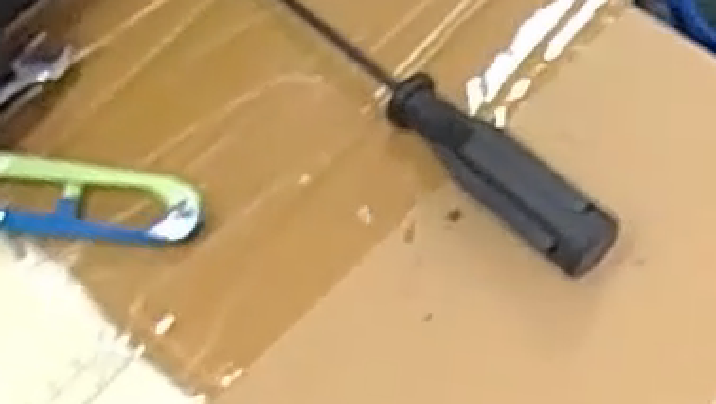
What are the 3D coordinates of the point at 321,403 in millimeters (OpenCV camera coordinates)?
(-11, 62, 394)

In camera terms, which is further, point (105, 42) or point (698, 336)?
point (105, 42)

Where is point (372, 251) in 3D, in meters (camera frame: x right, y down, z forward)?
(0.005, 0.016, 0.419)

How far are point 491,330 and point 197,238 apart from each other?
10.1 centimetres

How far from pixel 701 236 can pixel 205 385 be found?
170 mm

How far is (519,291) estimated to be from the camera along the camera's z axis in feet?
1.352

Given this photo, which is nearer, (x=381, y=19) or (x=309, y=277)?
(x=309, y=277)

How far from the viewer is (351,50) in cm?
45.0

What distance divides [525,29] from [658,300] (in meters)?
0.111

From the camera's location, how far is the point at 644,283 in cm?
41.2

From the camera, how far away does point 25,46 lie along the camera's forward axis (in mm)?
451

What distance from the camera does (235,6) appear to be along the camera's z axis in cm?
46.1

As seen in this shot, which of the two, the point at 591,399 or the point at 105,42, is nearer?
the point at 591,399

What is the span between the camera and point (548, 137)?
434mm

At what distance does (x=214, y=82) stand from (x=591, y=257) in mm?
145

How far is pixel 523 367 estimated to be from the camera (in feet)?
1.319

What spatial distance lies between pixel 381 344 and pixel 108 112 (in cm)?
12.7

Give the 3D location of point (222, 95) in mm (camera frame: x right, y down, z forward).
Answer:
(-47, -37, 443)

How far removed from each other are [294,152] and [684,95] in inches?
5.47

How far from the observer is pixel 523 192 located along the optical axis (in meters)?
0.400

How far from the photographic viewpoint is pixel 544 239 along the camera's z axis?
1.305 ft
